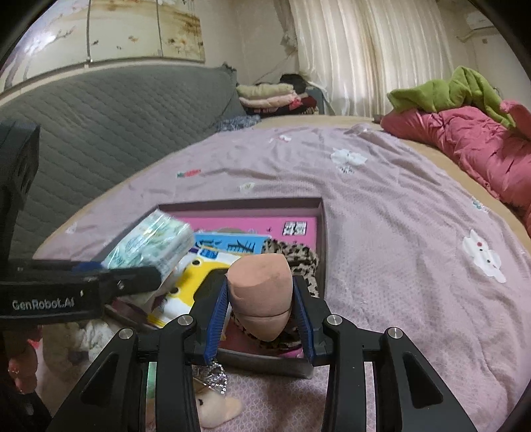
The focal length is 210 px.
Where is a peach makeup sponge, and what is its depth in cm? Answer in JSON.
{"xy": [261, 282], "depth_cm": 10.1}
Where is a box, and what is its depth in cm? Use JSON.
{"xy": [268, 213], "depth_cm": 30.8}
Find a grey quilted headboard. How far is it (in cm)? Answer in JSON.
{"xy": [108, 123], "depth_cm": 57.2}
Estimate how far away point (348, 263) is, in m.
0.199
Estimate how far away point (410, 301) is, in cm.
14.4
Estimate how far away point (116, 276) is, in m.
0.098
